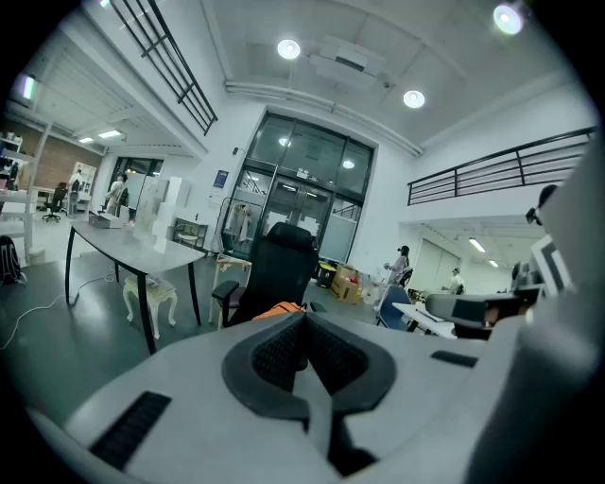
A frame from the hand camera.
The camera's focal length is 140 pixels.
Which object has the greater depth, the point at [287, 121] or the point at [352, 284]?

The point at [287, 121] lies farther out.

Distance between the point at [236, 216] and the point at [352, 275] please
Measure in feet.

I'd say 10.0 feet.

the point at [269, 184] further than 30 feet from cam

No.

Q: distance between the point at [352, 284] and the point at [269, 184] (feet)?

Roughly 10.3 feet in a straight line.

